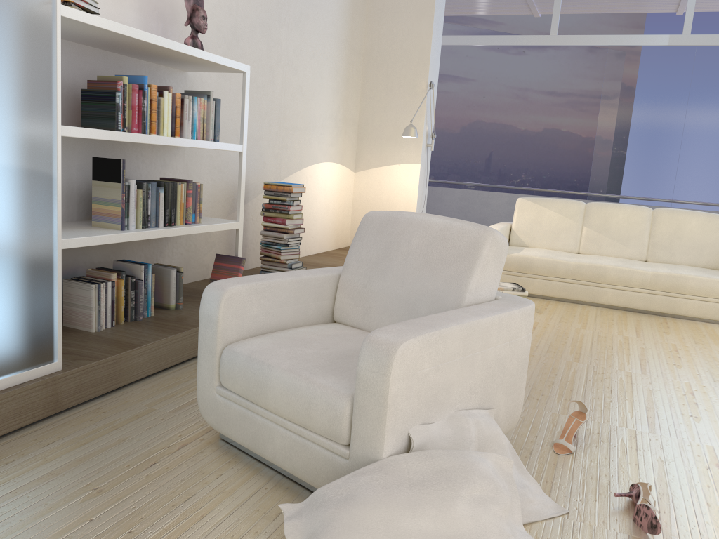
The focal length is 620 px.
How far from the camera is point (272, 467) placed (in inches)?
82.8

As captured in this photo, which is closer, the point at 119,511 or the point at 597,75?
the point at 119,511

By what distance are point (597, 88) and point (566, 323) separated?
11.1 meters

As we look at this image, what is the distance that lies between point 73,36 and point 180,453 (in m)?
2.00

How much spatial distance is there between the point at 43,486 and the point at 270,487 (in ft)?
2.23

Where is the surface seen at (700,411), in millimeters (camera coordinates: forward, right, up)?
(2957, 1619, -675)

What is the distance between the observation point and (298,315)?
2474mm

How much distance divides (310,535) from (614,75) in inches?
305

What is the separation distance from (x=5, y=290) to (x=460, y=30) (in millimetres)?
12223

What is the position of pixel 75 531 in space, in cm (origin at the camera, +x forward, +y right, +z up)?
(167, -76, -71)

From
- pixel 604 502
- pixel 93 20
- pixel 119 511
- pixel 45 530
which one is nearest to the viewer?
pixel 45 530

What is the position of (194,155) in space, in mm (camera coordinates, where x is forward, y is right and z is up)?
(4050, -1071, 742)

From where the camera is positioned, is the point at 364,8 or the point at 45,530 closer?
the point at 45,530

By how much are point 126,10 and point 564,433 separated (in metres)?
3.04

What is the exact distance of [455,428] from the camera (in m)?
1.91

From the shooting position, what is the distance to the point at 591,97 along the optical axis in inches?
552

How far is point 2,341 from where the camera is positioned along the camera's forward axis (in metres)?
2.14

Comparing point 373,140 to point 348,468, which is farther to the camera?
point 373,140

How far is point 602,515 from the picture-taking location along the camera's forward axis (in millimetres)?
1962

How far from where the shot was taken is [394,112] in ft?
20.7

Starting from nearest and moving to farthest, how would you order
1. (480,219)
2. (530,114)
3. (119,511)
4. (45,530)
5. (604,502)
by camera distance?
(45,530), (119,511), (604,502), (480,219), (530,114)

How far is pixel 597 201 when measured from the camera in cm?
810

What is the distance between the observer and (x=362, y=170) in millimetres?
6504
